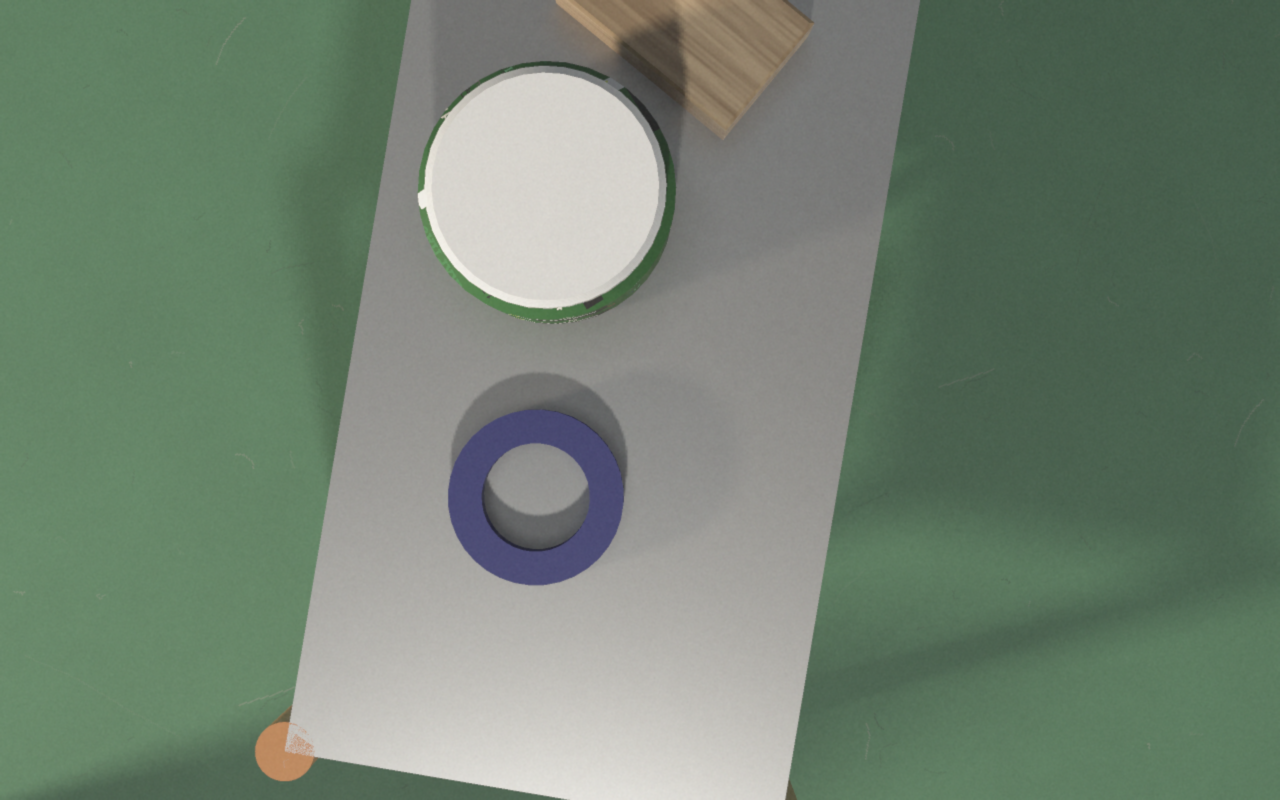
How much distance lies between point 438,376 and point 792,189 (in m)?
0.120

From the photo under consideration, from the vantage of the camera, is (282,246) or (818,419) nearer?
(818,419)

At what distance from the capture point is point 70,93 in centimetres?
158.9

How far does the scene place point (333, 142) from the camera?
1589 mm

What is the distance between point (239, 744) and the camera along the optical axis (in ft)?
5.216

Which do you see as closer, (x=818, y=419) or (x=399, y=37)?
(x=818, y=419)

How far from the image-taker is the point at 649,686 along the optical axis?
3.820 feet

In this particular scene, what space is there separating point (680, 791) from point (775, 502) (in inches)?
3.60

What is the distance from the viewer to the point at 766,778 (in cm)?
116.4

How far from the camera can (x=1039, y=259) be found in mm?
1589

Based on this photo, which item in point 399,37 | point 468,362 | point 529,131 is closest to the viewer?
point 529,131

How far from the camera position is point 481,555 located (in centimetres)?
114.5

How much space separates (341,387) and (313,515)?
0.176 ft

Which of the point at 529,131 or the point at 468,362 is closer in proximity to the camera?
the point at 529,131

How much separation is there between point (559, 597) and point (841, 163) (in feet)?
0.509

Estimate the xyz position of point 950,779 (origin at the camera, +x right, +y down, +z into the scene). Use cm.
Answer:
(12.7, 15.6, 159.0)

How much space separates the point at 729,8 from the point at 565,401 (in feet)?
0.432

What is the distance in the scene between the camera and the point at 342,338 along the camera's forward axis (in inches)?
62.56

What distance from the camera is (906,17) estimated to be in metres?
1.163

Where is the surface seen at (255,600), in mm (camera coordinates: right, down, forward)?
(-158, 82, 1590)

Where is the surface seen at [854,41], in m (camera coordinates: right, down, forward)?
(0.064, -0.108, 1.163)

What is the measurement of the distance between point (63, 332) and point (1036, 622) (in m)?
0.416

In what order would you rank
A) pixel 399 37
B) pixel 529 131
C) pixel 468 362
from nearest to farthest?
pixel 529 131 → pixel 468 362 → pixel 399 37
